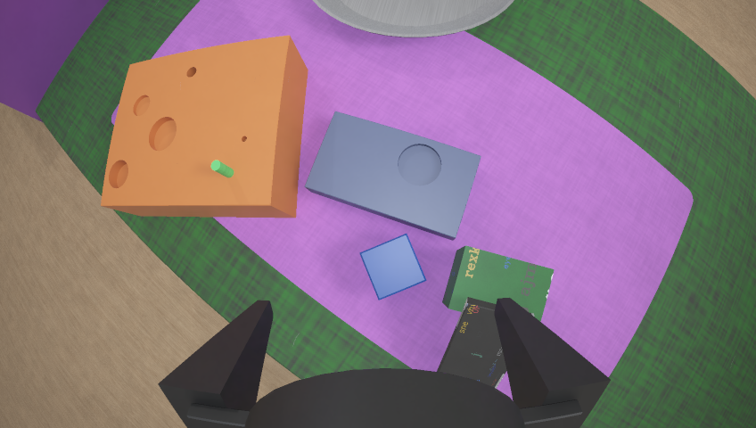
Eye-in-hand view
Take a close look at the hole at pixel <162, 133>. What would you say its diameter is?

3.0 centimetres

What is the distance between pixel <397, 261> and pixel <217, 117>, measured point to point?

17.7 centimetres

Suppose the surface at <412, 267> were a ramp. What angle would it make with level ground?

0 degrees

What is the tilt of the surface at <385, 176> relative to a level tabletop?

0 degrees

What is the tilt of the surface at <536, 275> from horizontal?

0 degrees

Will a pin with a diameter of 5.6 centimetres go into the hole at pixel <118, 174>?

Nope

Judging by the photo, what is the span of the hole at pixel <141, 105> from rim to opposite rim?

2.1 centimetres

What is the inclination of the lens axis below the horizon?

80 degrees

